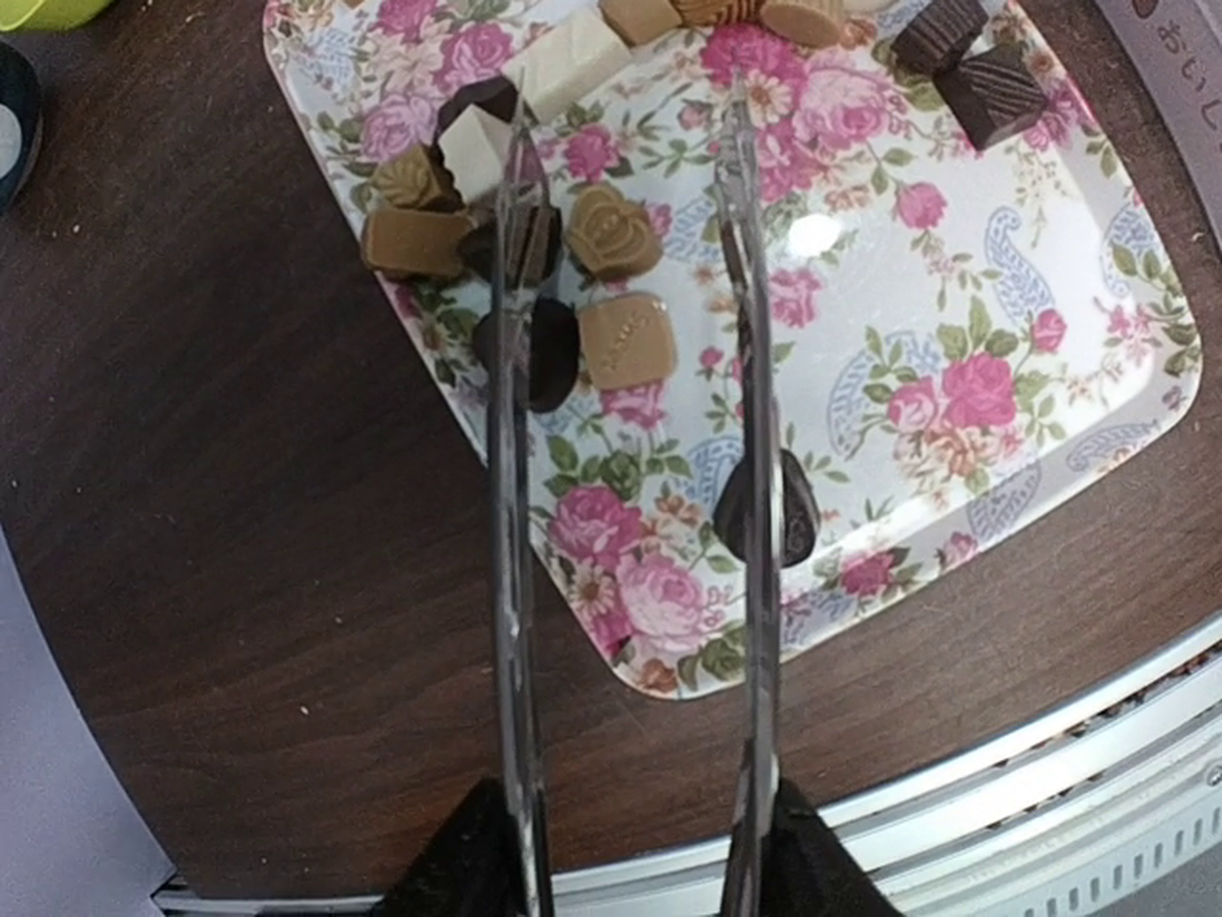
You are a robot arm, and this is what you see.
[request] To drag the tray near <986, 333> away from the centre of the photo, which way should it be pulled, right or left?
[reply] Right.
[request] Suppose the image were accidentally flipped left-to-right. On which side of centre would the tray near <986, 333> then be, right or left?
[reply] Left.
